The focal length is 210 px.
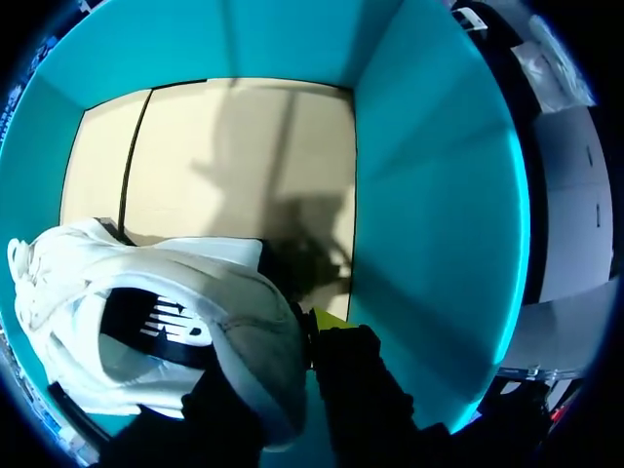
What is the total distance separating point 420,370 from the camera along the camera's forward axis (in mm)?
68

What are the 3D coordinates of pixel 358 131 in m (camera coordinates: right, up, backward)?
(0.047, 0.089, -0.162)

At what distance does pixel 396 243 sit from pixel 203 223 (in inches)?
5.43

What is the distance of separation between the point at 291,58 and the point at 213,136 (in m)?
0.096

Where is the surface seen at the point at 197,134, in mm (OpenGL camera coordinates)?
(-93, 85, -147)

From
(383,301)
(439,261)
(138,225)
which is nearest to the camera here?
(439,261)

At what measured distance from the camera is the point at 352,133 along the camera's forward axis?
6.56 inches

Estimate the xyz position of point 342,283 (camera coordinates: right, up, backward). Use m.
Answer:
(0.031, -0.042, -0.164)

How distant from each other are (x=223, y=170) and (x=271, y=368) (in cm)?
14.2

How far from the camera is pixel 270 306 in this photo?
0.297 feet

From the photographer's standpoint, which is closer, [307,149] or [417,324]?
[417,324]

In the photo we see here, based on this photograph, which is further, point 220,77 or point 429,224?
point 220,77

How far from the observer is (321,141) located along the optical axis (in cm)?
16.3

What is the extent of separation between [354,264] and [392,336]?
7.3 cm

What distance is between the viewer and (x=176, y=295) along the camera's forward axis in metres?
0.078

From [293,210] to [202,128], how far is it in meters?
0.110

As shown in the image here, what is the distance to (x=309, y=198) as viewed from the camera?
6.34 inches

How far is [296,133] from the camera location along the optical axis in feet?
0.524

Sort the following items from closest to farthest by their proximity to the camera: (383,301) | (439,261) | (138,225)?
1. (439,261)
2. (383,301)
3. (138,225)

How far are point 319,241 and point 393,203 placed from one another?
0.225 feet

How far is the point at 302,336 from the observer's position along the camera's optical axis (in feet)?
0.304

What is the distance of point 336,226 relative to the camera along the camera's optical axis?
16.4cm

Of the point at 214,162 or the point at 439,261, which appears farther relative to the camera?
the point at 214,162
